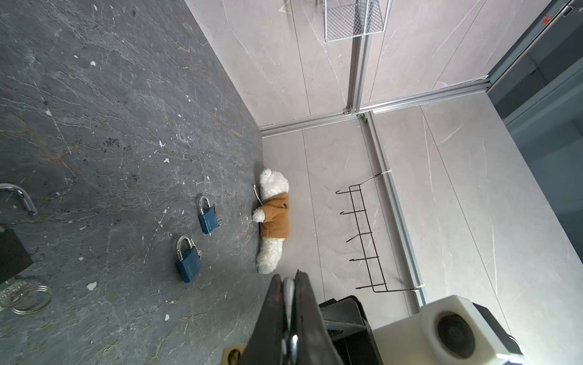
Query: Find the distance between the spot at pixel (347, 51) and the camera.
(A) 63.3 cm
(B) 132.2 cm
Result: A
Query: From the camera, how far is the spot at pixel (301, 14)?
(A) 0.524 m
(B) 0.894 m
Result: A
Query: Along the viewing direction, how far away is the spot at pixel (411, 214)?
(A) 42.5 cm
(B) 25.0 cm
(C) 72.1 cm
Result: C
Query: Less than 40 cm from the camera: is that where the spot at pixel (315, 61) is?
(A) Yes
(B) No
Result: B
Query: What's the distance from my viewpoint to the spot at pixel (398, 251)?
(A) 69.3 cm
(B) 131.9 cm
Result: A
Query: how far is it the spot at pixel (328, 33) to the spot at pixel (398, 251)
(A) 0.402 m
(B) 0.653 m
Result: B
